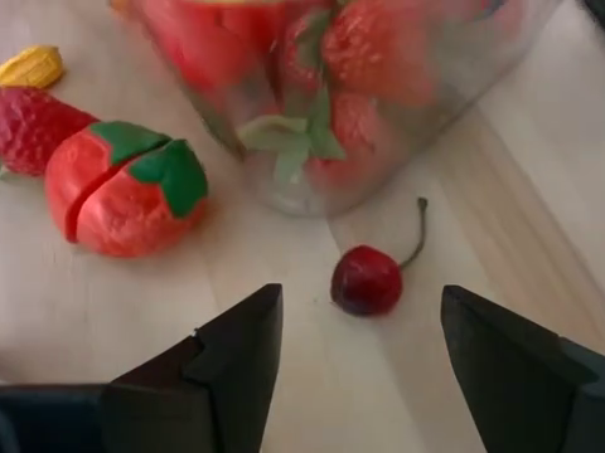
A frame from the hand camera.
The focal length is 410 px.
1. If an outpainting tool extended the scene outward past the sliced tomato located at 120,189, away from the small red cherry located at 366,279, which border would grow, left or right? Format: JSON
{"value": "left"}
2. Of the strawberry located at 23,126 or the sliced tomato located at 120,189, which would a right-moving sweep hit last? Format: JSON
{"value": "the sliced tomato"}
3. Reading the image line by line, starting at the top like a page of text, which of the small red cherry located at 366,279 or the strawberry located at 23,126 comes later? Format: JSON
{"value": "the small red cherry"}
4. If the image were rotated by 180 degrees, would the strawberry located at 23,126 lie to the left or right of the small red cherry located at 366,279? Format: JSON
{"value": "right"}
